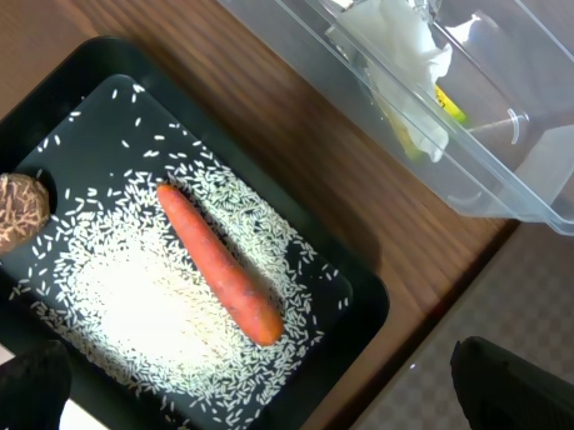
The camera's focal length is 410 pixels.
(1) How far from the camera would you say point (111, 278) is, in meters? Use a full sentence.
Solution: The depth of point (111, 278) is 0.280 m.
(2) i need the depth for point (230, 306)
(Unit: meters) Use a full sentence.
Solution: Relative to the camera, point (230, 306) sits at a depth of 0.278 m.
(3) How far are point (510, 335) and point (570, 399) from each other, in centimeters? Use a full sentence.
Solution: The real-world distance between point (510, 335) and point (570, 399) is approximately 33.9 cm.
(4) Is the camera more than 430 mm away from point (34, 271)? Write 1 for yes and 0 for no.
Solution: 0
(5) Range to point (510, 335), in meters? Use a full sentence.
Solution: The depth of point (510, 335) is 0.362 m.
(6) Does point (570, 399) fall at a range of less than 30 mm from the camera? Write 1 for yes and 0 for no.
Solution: 0
